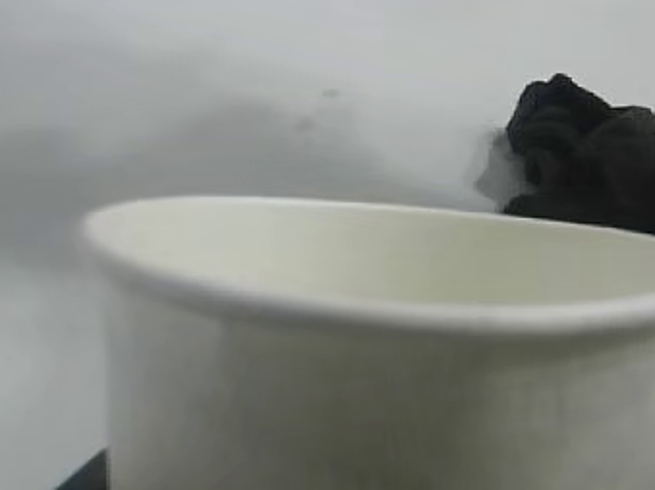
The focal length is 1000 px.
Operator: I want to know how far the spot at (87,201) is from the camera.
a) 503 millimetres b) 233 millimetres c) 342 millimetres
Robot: c)
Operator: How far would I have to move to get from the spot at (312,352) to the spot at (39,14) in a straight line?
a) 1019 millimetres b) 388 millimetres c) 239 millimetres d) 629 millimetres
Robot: b)
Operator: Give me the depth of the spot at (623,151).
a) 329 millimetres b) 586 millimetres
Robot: a)
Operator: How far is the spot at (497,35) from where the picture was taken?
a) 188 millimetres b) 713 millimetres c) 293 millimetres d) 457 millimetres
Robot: d)
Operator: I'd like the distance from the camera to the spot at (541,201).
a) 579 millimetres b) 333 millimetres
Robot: b)
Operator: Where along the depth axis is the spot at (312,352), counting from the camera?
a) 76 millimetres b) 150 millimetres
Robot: a)
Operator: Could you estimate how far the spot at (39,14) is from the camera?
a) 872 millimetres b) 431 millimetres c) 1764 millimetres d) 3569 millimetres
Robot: b)
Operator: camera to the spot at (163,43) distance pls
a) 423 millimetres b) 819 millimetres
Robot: a)
